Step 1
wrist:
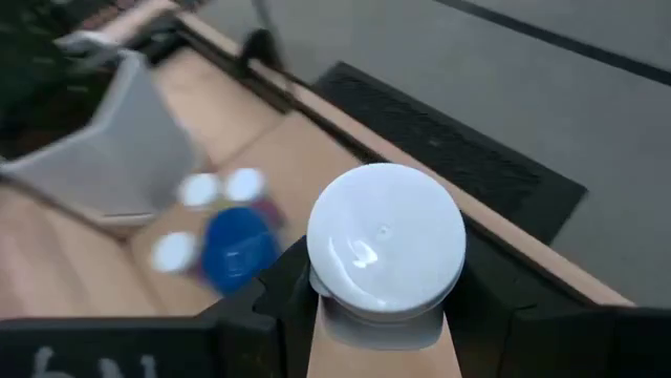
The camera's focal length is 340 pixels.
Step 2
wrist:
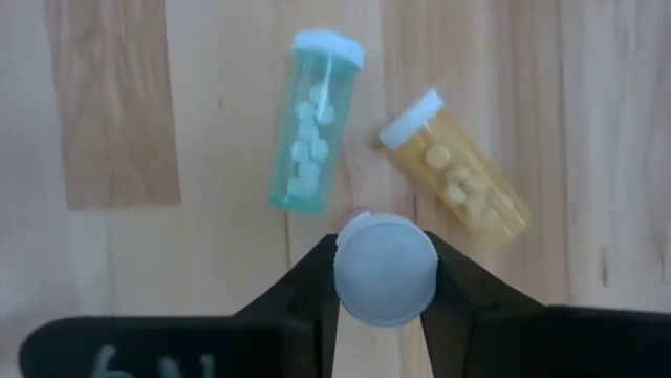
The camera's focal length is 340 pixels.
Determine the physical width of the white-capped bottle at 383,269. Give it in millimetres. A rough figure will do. around 25 mm
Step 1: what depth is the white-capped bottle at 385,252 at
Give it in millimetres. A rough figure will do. around 81 mm
